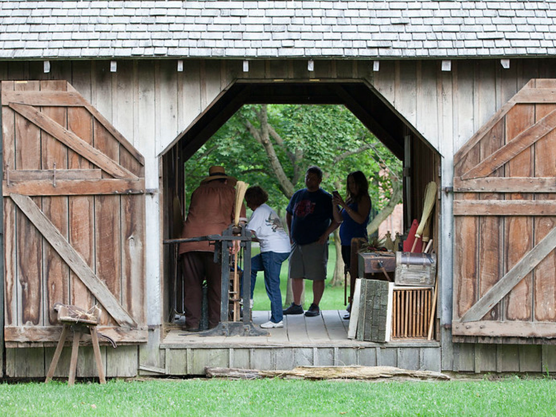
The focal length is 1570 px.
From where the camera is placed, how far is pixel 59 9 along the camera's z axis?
642 inches

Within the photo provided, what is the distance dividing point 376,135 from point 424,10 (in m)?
7.49

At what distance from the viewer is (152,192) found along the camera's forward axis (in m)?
16.1

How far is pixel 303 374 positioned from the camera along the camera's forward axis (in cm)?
1601

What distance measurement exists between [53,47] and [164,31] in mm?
1130

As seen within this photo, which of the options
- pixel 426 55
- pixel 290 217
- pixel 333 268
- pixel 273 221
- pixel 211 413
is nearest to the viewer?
pixel 211 413

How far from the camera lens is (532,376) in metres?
16.5

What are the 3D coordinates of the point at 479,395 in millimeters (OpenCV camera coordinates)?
(1820, 1691, 14160)

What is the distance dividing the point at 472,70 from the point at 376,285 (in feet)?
8.22

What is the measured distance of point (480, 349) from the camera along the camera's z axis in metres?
16.5

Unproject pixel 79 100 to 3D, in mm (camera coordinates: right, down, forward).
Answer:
(-1964, -1074, 15609)

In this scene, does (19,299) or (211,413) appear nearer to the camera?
(211,413)

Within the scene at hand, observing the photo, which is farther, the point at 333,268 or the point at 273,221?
the point at 333,268

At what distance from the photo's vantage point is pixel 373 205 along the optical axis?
48751 mm

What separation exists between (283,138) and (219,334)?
23.1m

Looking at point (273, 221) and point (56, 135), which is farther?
point (273, 221)

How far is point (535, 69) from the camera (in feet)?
53.7

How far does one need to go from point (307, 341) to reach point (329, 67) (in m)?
2.99

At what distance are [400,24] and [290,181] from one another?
869 inches

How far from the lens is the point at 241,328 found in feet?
56.9

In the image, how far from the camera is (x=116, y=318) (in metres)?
15.8

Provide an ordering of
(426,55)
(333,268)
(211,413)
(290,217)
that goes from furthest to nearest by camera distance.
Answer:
1. (333,268)
2. (290,217)
3. (426,55)
4. (211,413)

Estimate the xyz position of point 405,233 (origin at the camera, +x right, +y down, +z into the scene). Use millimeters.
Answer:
(1639, 327, 20170)
